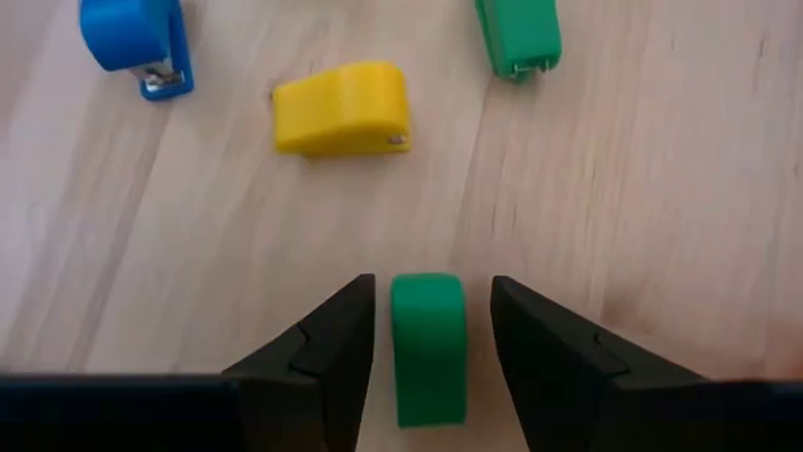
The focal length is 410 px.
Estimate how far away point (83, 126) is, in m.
0.124
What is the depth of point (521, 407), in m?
0.087
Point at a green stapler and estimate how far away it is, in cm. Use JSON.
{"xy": [428, 345], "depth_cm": 9.4}
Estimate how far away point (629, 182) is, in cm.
12.1
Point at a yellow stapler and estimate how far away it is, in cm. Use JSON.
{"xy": [341, 109], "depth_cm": 10.3}
